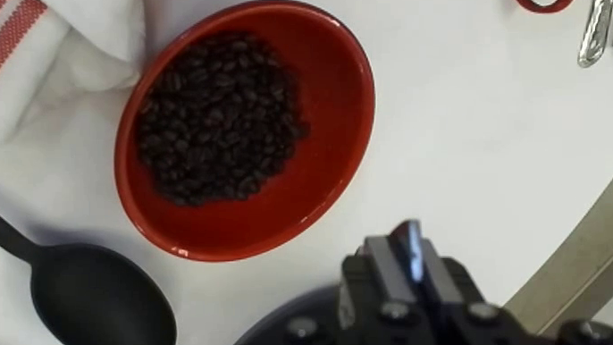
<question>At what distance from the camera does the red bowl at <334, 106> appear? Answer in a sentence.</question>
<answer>I'd say 41.3cm.</answer>
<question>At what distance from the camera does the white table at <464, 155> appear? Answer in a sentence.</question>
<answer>I'd say 55.8cm.</answer>
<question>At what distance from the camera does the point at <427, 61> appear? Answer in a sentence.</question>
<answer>I'd say 48.3cm.</answer>
